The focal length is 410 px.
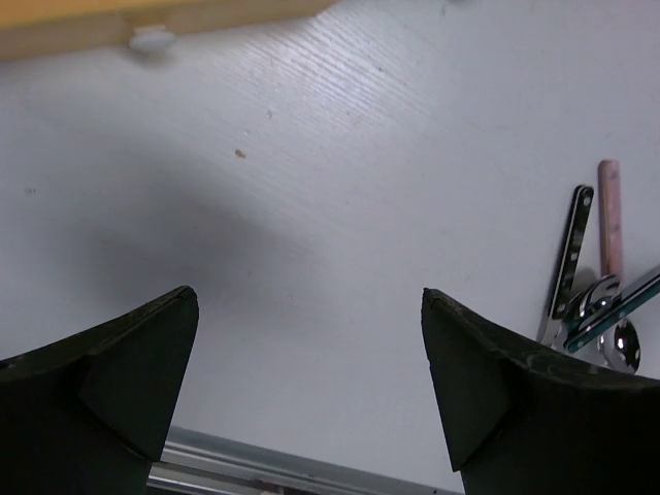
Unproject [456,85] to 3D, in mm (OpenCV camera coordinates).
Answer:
(88, -109, 265)

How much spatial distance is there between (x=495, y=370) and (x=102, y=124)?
0.770 ft

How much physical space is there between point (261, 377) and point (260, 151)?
170 millimetres

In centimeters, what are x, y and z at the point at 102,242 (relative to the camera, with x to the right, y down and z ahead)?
(-13.6, -0.5, 24.8)

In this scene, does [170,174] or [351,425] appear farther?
[351,425]

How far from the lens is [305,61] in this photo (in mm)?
239

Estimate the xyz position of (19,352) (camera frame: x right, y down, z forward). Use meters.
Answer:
(-0.198, 0.066, 0.261)

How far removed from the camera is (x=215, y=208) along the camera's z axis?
0.26 meters

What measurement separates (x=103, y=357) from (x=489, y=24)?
0.932ft

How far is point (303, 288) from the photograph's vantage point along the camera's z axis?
291 millimetres

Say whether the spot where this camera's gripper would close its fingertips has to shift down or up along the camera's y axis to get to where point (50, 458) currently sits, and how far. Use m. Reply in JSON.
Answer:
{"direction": "down", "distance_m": 0.021}

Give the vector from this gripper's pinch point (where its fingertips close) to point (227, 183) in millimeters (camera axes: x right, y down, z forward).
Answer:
(-54, -59, 104)

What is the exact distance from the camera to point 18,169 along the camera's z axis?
0.22 metres

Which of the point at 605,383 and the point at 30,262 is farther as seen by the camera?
the point at 30,262

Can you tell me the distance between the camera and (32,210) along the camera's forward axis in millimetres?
233

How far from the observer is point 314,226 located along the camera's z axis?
27.7 cm

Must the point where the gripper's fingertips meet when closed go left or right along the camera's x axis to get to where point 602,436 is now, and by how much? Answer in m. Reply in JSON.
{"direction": "right", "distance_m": 0.043}

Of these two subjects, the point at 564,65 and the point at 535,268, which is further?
the point at 535,268

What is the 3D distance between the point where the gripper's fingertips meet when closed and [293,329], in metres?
0.16

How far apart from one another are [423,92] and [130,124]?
181 millimetres

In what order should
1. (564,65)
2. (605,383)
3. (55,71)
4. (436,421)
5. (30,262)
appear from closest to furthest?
(605,383) < (55,71) < (30,262) < (564,65) < (436,421)

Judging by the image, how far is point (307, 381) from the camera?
1.055 ft

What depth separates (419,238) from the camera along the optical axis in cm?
29.9

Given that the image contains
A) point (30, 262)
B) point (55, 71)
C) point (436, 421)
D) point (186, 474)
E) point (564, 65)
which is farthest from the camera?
point (436, 421)

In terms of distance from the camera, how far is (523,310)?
13.71 inches

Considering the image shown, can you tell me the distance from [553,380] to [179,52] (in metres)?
0.24

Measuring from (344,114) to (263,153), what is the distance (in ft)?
0.19
